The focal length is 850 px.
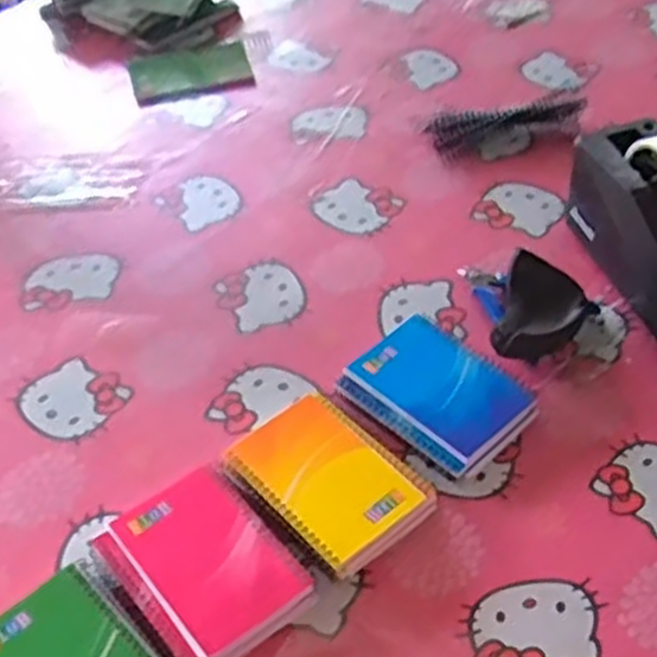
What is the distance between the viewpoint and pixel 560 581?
0.532m

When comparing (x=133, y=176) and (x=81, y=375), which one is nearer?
(x=81, y=375)

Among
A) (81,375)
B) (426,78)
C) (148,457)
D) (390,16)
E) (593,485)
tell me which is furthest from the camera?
(390,16)

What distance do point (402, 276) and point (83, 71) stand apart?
50.9 centimetres

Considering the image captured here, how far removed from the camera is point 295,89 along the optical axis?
100.7 centimetres

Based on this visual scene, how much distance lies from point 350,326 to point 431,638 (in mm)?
291

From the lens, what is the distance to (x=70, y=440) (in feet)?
2.209

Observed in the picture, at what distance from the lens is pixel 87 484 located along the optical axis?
25.10 inches

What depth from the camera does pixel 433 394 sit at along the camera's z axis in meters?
0.643

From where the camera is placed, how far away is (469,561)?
55.1cm

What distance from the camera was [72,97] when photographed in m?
1.032

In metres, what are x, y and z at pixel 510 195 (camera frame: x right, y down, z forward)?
(0.175, -0.123, 0.830)

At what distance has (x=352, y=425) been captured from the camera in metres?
0.621

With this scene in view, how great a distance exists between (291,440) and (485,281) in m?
0.237

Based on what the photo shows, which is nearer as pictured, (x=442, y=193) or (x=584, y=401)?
(x=584, y=401)

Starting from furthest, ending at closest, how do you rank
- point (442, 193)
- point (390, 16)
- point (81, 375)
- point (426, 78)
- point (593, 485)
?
point (390, 16)
point (426, 78)
point (442, 193)
point (81, 375)
point (593, 485)

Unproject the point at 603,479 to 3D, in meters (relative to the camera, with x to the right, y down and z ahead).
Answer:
(0.198, 0.108, 0.588)

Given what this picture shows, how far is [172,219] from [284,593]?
1.422 ft

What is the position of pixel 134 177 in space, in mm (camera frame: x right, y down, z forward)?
(-185, -140, 914)

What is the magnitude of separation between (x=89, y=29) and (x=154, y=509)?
71.9 centimetres

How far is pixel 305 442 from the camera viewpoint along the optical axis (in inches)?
24.11

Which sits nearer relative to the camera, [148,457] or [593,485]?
[593,485]

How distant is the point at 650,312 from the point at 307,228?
0.326 metres
